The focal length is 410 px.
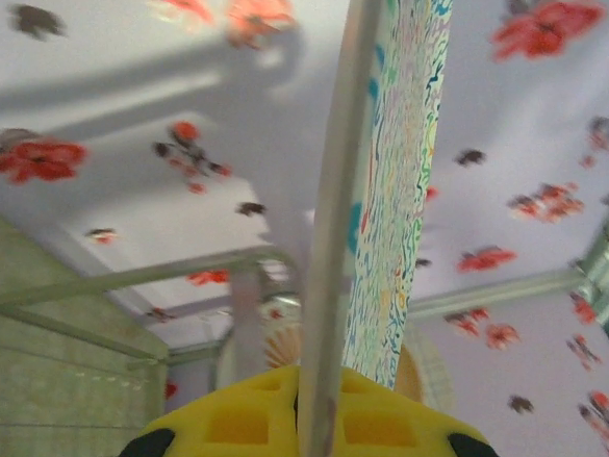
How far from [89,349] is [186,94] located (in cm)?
46.6

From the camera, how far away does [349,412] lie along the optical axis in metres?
0.070

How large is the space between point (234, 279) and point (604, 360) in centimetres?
80.1

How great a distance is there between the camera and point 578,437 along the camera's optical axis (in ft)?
2.407

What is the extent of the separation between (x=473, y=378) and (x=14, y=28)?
905mm

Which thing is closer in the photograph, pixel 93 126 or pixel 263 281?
pixel 263 281

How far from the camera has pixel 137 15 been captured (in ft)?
1.271

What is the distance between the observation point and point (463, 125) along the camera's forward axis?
543 mm

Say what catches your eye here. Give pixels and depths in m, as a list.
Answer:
- rack tube [127, 282]: 0.407 m
- sunburst plate [283, 347]: 0.420 m

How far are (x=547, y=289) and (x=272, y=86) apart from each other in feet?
2.492

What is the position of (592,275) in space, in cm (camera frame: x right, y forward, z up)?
(211.5, 296.2, -34.4)

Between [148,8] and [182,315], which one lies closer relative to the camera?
[148,8]

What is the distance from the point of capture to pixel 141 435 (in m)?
0.061

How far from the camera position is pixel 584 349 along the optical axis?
2.672 feet

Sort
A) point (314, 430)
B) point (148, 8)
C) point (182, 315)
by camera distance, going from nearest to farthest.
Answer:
point (314, 430), point (148, 8), point (182, 315)

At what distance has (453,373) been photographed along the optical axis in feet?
2.755

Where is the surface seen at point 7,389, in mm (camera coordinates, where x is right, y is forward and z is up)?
(-371, 503, -201)

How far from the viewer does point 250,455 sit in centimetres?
5.8
